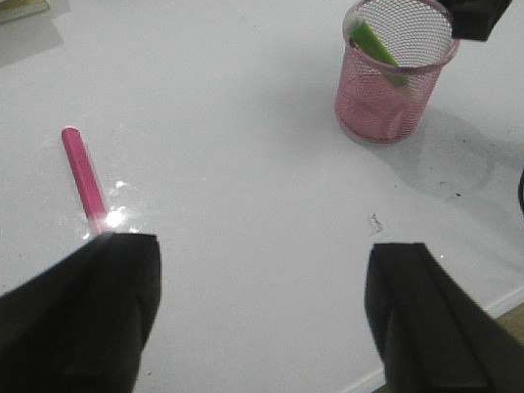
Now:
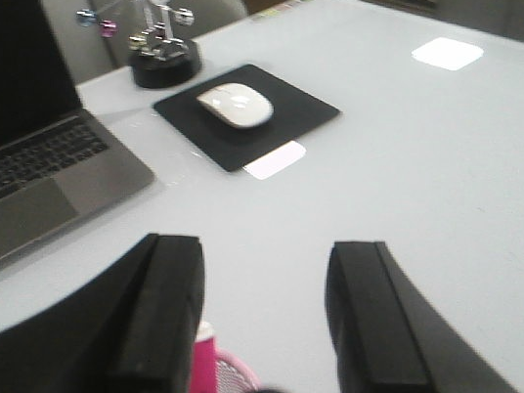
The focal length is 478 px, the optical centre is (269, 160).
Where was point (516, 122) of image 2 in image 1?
out of view
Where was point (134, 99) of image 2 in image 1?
out of view
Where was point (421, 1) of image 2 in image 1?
out of view
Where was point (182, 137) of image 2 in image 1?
out of view
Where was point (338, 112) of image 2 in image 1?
out of view
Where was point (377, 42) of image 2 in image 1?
out of view
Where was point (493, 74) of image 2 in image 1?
out of view
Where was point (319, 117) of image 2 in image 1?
out of view
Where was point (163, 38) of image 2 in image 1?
out of view
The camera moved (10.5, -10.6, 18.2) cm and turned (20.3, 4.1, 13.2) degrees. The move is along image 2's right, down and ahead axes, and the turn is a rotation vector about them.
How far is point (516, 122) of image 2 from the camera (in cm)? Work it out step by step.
In image 1: out of view, so can't triangulate
Depth by eye ≈ 52.5 cm
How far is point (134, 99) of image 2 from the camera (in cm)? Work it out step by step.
In image 1: out of view, so can't triangulate
Depth by eye ≈ 66.7 cm
